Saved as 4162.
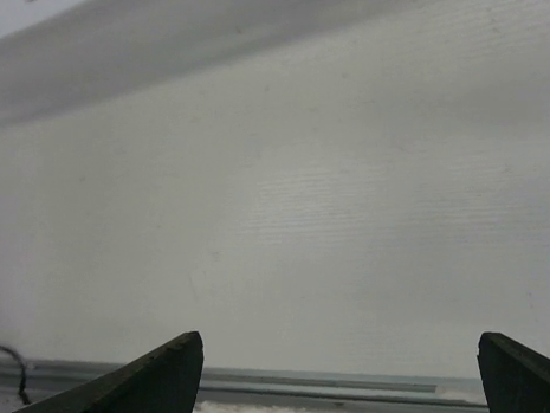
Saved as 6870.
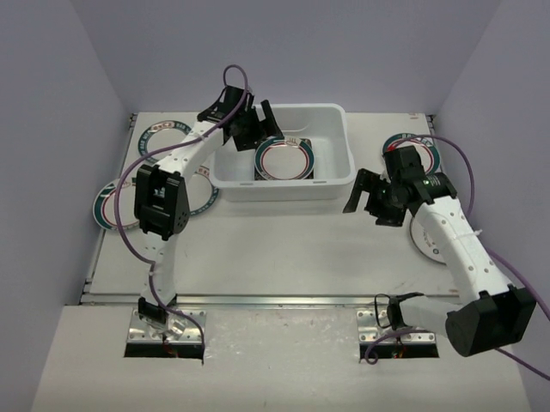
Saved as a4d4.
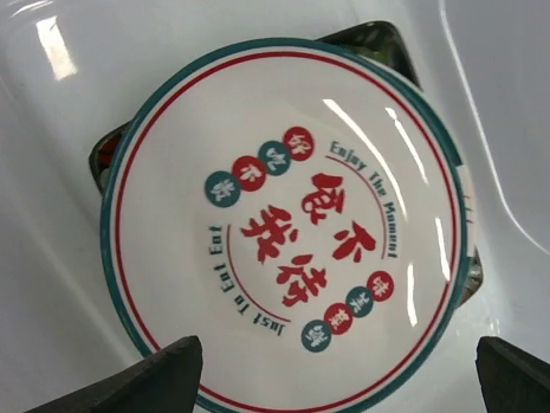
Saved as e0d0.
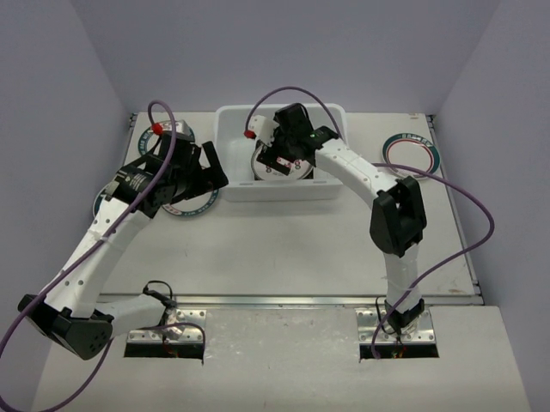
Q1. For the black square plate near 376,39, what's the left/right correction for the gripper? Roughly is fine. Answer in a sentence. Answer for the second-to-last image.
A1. That's 23 mm to the right.

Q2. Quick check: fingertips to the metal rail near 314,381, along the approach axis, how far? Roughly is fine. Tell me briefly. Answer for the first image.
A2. About 118 mm along the axis.

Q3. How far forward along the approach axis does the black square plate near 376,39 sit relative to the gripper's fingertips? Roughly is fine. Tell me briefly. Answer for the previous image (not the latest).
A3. Roughly 203 mm.

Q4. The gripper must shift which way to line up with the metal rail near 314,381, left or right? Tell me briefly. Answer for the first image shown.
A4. Going by the photo, left.

